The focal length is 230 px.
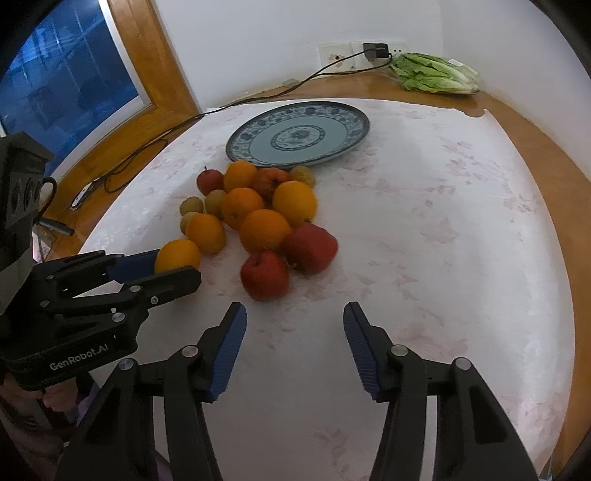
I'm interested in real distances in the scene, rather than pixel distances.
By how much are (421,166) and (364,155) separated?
0.062 metres

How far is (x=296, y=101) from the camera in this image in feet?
1.220

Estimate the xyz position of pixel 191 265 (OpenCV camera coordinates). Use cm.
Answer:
(-7.1, 1.1, 14.6)

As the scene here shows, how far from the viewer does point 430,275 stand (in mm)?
134

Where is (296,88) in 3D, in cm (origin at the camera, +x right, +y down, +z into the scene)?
(0.2, -36.0, 42.2)

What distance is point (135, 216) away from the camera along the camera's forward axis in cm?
25.3

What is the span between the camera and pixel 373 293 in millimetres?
137

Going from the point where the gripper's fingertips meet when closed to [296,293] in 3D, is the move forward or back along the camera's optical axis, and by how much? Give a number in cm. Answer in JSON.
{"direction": "forward", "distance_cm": 1.9}

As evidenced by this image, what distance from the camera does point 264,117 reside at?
0.969 ft

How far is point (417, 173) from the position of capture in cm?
18.7

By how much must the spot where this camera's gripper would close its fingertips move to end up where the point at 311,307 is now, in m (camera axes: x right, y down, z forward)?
(0.009, 0.000, 0.012)

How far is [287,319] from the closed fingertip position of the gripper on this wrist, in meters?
0.014

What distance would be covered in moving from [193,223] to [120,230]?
0.178 m

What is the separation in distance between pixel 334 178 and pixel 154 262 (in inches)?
6.72

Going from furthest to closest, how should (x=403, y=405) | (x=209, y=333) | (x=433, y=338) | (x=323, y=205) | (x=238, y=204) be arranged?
(x=323, y=205), (x=238, y=204), (x=433, y=338), (x=209, y=333), (x=403, y=405)

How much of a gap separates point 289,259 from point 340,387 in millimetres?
84

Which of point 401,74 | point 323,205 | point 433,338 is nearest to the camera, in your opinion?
point 433,338

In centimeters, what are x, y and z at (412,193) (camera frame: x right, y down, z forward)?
(10.2, -4.8, 17.5)

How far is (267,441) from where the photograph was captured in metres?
0.096

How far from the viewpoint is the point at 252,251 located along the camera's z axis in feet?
0.513

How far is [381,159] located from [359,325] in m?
0.182

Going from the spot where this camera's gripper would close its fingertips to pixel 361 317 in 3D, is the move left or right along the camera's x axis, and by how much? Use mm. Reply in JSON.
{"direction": "right", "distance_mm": 29}

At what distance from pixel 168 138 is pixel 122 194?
8.10 inches

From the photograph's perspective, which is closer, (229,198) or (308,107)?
(229,198)

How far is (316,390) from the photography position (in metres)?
0.111

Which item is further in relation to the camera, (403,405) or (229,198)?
(229,198)

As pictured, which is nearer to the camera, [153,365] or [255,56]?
[153,365]
